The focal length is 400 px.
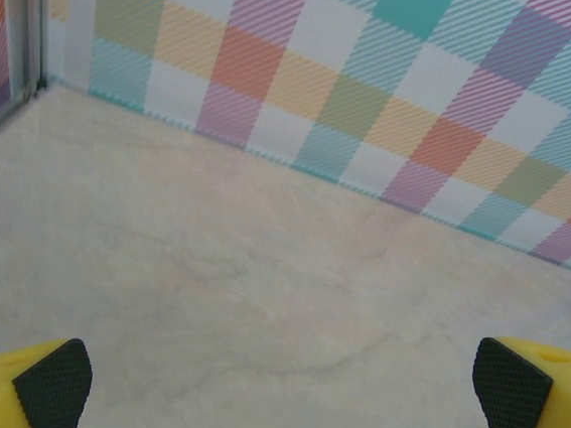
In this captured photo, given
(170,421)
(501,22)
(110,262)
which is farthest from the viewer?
(501,22)

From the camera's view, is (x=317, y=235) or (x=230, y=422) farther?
(x=317, y=235)

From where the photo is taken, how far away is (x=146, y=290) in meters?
0.40

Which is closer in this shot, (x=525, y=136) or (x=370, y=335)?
(x=370, y=335)

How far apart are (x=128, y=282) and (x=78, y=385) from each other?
0.33 m

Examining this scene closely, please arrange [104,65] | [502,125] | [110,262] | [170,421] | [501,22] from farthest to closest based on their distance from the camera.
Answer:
[502,125] > [104,65] > [501,22] > [110,262] > [170,421]

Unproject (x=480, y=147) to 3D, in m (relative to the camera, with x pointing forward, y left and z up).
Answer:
(0.649, -0.320, 0.109)

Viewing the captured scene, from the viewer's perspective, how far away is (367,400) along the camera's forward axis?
1.358 ft

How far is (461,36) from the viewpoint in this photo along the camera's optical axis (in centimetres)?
53.7

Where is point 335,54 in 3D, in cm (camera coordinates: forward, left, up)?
(55.7, -7.1, 22.6)

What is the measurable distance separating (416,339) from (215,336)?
26.0 cm

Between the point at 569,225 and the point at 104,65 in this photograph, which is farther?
the point at 569,225

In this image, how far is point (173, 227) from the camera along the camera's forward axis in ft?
1.54

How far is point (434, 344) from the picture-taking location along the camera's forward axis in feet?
1.66

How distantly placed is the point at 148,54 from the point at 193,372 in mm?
441

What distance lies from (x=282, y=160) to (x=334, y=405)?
0.40 m

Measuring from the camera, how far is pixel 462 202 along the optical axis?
28.59 inches

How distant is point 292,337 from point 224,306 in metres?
0.08

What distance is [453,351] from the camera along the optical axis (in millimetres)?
512

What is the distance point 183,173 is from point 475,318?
46.4cm

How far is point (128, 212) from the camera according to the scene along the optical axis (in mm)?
457

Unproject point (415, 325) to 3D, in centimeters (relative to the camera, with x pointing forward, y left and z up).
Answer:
(51.6, -16.8, -14.5)

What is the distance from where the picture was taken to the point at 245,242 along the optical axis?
1.634 feet
